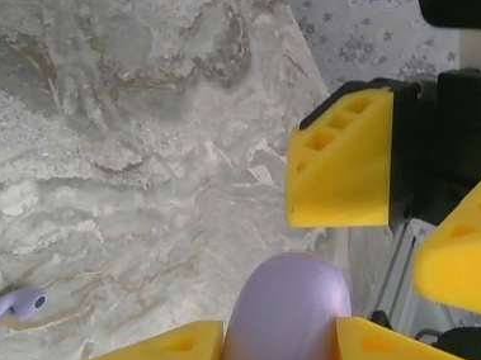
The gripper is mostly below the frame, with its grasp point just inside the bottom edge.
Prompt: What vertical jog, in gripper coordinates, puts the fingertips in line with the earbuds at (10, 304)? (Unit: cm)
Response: down: 9.0 centimeters

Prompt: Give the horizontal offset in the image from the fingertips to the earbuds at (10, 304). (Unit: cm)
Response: left: 12.4 centimeters

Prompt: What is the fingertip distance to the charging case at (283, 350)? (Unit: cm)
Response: 1.2 centimeters

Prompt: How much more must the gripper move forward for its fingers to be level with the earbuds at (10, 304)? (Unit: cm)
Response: 11.1 centimeters

